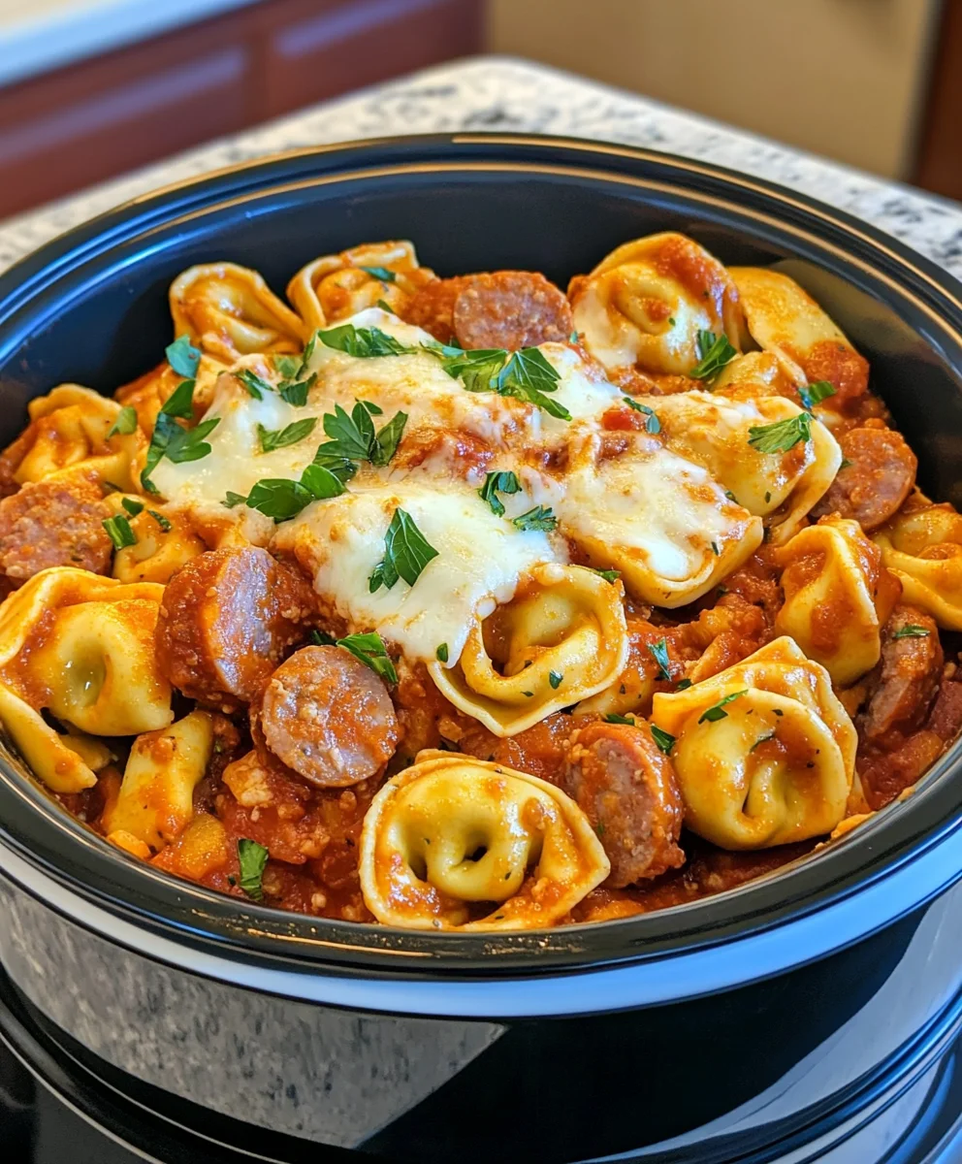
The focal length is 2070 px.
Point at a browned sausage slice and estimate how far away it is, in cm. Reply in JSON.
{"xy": [627, 798], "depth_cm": 33.4}
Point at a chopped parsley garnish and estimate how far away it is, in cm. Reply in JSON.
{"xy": [363, 342], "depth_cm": 40.1}
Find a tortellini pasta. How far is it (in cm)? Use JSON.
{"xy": [475, 848], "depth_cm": 34.8}
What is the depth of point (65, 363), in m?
0.43
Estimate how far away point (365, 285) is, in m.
0.44
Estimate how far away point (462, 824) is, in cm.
34.1
